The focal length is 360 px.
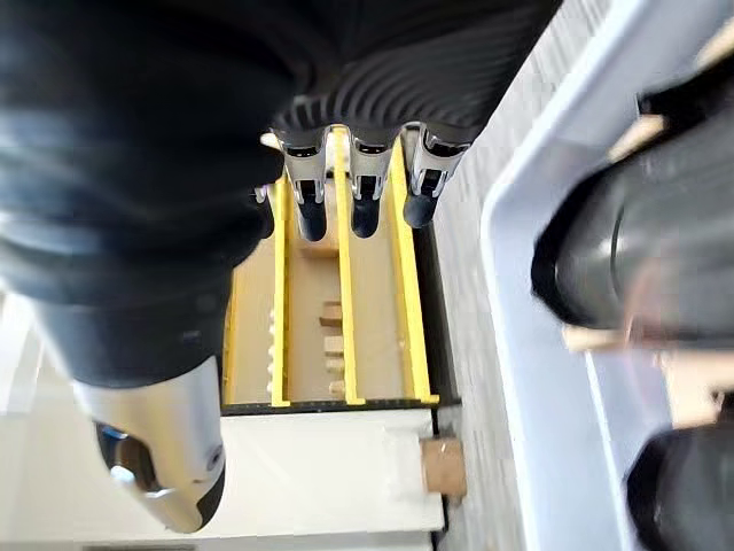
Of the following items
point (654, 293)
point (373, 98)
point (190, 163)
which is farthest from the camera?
point (654, 293)

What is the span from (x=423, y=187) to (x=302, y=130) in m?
0.082

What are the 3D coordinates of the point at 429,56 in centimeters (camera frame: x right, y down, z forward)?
(1.5, -4.4, 6.8)

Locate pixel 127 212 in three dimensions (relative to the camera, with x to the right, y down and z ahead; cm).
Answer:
(-3.2, -1.2, 5.3)

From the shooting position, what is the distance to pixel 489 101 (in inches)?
3.52

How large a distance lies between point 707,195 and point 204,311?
8.67 inches

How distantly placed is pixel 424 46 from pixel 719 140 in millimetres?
187

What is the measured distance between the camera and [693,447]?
0.724 feet

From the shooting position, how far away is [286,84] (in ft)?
0.191

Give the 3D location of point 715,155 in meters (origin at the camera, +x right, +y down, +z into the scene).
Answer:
(0.169, -0.064, 0.165)

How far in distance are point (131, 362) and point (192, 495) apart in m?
0.040

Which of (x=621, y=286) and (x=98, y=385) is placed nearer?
(x=98, y=385)

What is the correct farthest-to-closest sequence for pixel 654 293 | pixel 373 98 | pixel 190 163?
pixel 654 293 > pixel 373 98 > pixel 190 163

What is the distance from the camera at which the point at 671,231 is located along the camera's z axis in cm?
18.2

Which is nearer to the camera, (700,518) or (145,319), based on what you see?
(145,319)

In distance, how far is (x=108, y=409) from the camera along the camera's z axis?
6.5 cm

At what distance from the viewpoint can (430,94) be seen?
0.079 meters

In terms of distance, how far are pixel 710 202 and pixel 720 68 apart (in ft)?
0.235

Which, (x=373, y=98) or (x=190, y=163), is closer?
(x=190, y=163)

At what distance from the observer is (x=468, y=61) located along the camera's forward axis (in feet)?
0.235

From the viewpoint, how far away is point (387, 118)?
0.276 ft

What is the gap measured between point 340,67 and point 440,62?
0.020m

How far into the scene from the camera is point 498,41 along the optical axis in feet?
0.224
